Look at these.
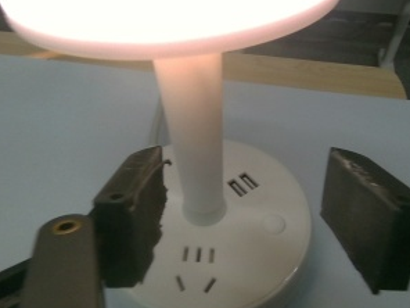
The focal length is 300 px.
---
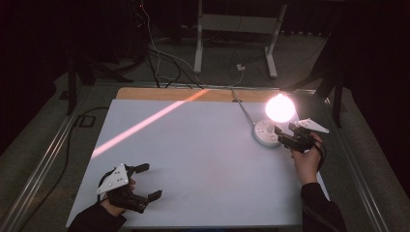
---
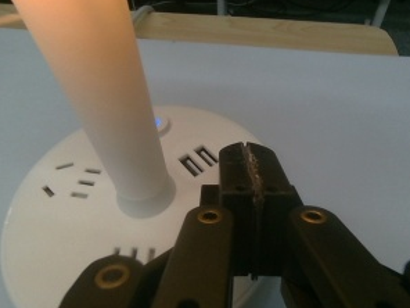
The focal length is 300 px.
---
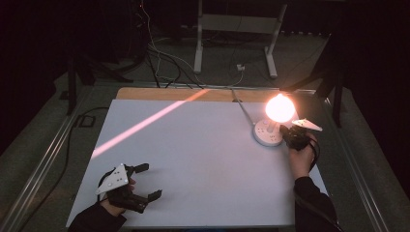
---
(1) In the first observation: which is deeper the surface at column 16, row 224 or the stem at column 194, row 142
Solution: the surface at column 16, row 224
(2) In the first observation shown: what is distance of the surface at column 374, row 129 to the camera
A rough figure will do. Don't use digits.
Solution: twenty-five centimetres
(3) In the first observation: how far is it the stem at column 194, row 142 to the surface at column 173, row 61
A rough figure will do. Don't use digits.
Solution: four centimetres
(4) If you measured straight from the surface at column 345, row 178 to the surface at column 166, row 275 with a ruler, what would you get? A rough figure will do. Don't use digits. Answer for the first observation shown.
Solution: nine centimetres
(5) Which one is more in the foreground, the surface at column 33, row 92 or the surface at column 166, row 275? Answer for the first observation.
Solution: the surface at column 166, row 275
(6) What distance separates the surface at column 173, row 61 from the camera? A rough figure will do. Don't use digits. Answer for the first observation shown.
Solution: nine centimetres
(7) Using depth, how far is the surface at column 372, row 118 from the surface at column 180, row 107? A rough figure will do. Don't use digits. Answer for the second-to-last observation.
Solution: thirteen centimetres
